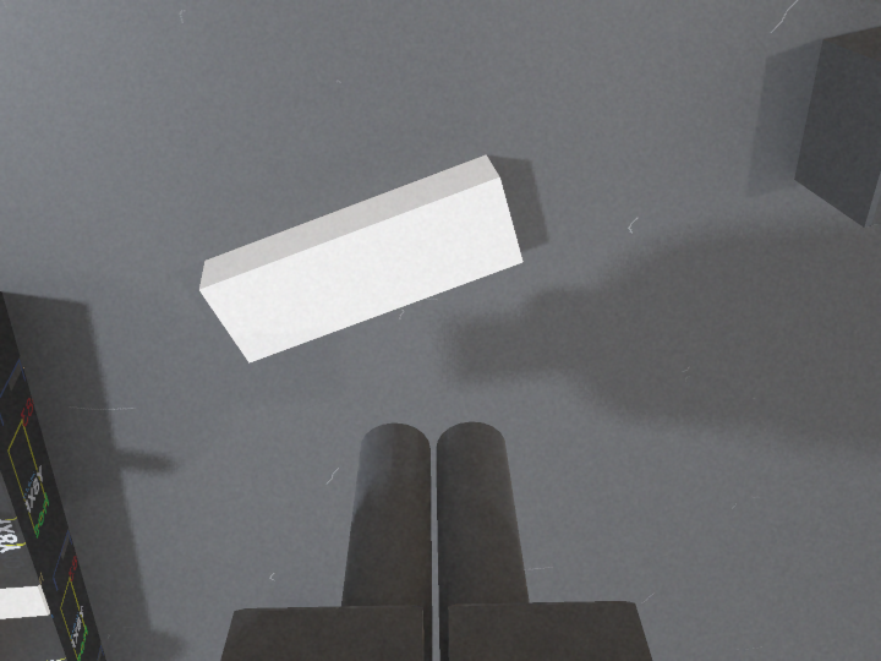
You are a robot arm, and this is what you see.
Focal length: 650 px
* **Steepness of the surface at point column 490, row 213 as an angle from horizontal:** 0 degrees
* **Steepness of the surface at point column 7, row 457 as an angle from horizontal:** 90 degrees
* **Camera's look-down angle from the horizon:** 51 degrees
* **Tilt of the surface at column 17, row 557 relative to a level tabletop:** 0 degrees
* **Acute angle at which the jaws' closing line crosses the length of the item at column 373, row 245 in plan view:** 17 degrees
